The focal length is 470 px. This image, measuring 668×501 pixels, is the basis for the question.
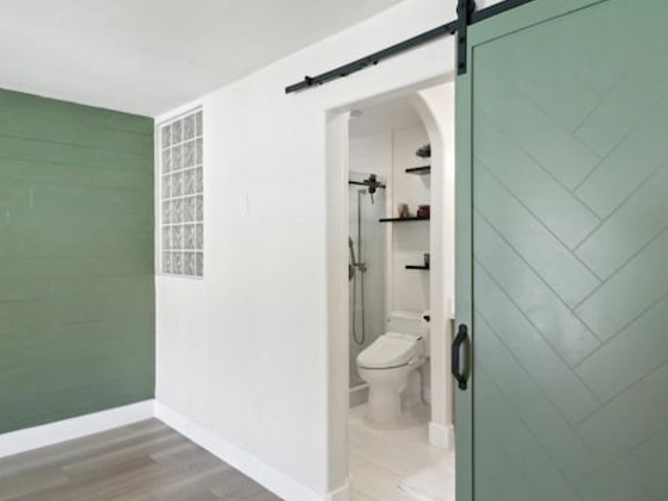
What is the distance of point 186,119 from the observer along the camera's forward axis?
12.0 feet

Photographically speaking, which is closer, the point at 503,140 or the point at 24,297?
the point at 503,140

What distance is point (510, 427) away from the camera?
4.87ft

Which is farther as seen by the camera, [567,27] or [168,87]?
[168,87]

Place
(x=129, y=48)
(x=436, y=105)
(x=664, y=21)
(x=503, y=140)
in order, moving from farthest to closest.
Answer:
1. (x=436, y=105)
2. (x=129, y=48)
3. (x=503, y=140)
4. (x=664, y=21)

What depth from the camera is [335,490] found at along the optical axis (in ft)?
7.86

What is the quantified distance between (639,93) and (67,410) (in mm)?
3946

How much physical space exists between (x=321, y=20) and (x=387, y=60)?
0.39 meters

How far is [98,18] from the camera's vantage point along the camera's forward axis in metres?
2.24

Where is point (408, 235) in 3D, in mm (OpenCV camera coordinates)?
(674, -131, 4137)

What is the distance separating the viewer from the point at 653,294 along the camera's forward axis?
3.89 ft

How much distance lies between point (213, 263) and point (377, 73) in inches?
69.7

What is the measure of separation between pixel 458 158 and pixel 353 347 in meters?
2.85

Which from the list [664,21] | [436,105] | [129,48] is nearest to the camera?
[664,21]

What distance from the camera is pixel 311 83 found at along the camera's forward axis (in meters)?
2.41

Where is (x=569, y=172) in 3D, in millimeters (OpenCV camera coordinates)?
(712, -235, 1356)

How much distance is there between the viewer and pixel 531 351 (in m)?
1.43

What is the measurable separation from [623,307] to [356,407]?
312 centimetres

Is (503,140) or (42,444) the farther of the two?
(42,444)

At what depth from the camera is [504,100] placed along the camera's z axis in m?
1.52

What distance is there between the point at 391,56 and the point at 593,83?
0.96m

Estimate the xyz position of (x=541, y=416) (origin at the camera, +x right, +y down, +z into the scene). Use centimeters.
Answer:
(65, 52, 141)

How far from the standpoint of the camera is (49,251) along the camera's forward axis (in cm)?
347
